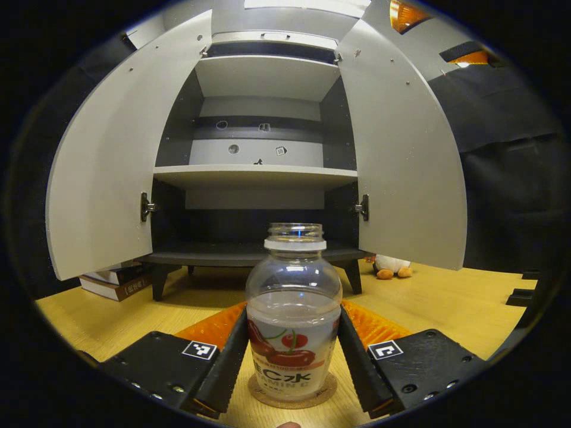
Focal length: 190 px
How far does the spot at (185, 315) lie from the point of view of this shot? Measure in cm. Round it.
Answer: 29 centimeters
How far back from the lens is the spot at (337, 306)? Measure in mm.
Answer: 102 millimeters
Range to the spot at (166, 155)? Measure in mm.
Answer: 386 millimeters
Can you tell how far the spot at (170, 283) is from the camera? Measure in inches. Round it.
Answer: 17 inches
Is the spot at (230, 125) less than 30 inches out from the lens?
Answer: yep
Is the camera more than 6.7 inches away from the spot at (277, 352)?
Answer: nope
